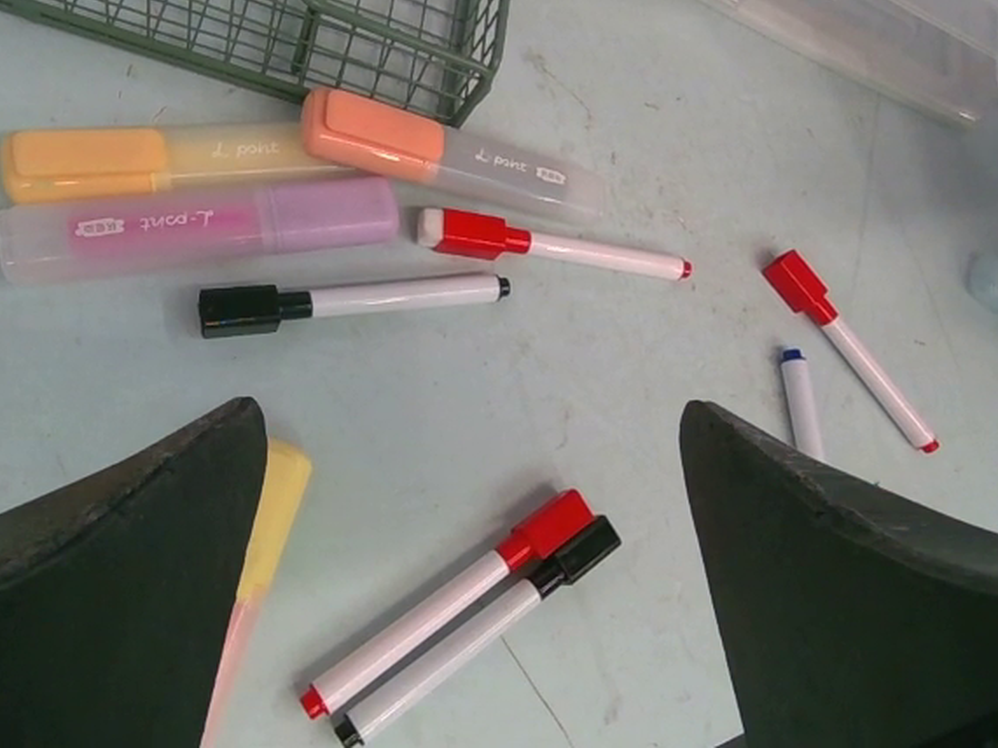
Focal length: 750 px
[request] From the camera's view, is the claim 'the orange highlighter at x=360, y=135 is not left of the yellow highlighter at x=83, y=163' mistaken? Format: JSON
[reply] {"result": "no"}
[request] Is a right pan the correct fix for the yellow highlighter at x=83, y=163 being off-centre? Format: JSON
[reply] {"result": "no"}
